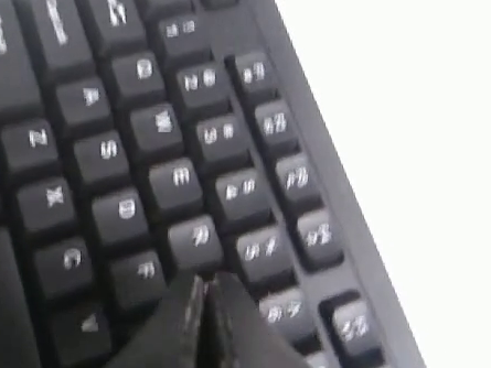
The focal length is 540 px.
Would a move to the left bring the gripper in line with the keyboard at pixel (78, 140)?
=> yes
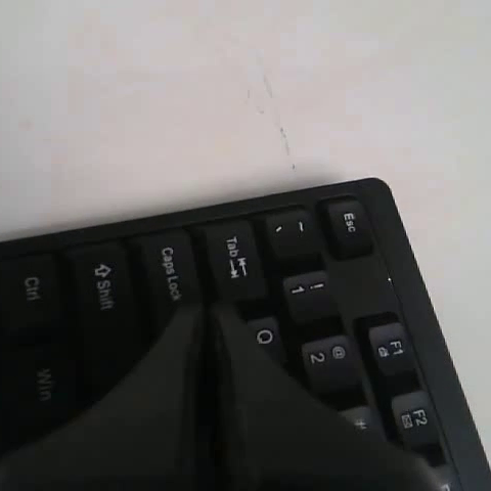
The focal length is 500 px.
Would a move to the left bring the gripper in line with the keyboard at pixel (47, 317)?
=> yes
